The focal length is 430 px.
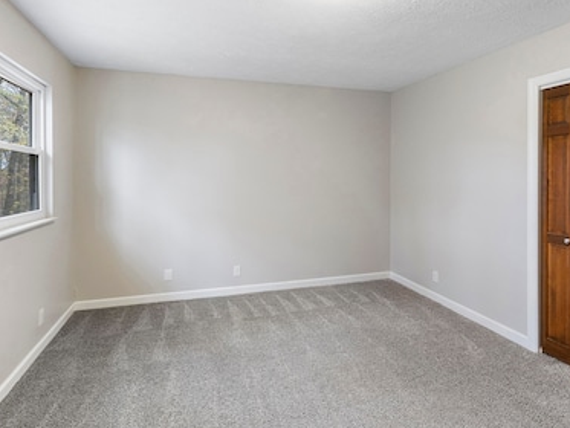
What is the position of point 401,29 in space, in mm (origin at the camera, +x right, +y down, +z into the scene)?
(887, -1377, 3210)

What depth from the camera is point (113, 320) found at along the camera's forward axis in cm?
440

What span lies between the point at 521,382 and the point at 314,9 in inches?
113

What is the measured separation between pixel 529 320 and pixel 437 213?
159cm

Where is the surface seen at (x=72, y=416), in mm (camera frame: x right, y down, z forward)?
(-1189, 1161, 2619)

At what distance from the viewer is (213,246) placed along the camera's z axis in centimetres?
513

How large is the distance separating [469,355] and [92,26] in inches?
148

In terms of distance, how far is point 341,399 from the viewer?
265cm

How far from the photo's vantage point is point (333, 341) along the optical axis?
3.60 metres

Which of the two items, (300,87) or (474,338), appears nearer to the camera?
(474,338)

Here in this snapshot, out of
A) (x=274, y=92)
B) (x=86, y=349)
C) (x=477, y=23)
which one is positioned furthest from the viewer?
(x=274, y=92)

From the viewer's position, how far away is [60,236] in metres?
4.25

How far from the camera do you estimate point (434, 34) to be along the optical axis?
129 inches

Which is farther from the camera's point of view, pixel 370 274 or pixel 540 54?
pixel 370 274

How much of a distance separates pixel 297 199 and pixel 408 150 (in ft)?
4.89

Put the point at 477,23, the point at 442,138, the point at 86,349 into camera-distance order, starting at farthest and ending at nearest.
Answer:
1. the point at 442,138
2. the point at 86,349
3. the point at 477,23

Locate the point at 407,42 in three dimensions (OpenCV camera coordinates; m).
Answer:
(1.02, -1.40, 3.49)

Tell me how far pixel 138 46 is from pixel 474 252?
3517 millimetres

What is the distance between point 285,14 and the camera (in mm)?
3026

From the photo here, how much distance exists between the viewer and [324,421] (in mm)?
2415

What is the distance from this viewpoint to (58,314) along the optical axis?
13.7ft

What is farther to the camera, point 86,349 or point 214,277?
point 214,277

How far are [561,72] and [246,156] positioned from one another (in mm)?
3324
